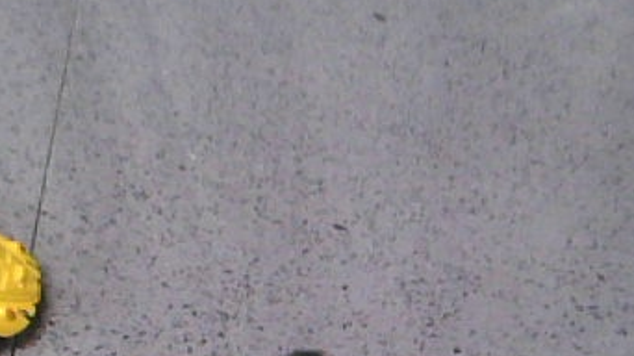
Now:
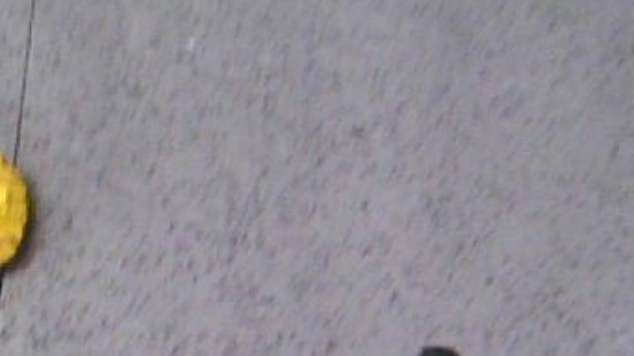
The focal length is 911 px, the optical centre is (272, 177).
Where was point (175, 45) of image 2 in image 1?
[178, 157]
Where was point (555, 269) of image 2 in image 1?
[517, 340]
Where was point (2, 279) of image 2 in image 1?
[14, 352]
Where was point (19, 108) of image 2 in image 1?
[37, 209]
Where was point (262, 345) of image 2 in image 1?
out of view
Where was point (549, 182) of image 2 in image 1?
[511, 268]
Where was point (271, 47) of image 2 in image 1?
[263, 158]
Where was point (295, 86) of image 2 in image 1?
[284, 190]
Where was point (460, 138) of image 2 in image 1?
[431, 231]
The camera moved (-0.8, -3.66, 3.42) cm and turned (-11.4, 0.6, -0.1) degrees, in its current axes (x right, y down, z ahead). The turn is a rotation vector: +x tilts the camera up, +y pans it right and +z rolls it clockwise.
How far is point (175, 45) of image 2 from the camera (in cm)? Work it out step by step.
Same point in image 1: (178, 157)
Lens distortion: small
Corrected for the turn = (178, 157) rotated by (11.4, -0.6, 0.1) degrees = (166, -28)
Parallax in y = -28 − 45 = -73 px
Pixels from centre = -28 − 177 = -205 px
Depth = (focal length × move down − pixels from centre × move ahead) ÷ parallax = (911 × (-3.66) − (-205) × 3.42) ÷ (-73) = (-3334.26 − (-701.1)) ÷ (-73) = -2633.16 ÷ (-73) = 36.1 cm
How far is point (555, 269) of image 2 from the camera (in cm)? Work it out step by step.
Same point in image 1: (517, 340)
Lens distortion: small
Corrected for the turn = (517, 340) rotated by (11.4, -0.6, 0.1) degrees = (503, 157)
Parallax in y = 157 − 269 = -112 px
Pixels from centre = 157 − 177 = -20 px
Depth = (focal length × move down − pixels from centre × move ahead) ÷ parallax = (911 × (-3.66) − (-20) × 3.42) ÷ (-112) = (-3334.26 − (-68.4)) ÷ (-112) = -3265.86 ÷ (-112) = 29.2 cm
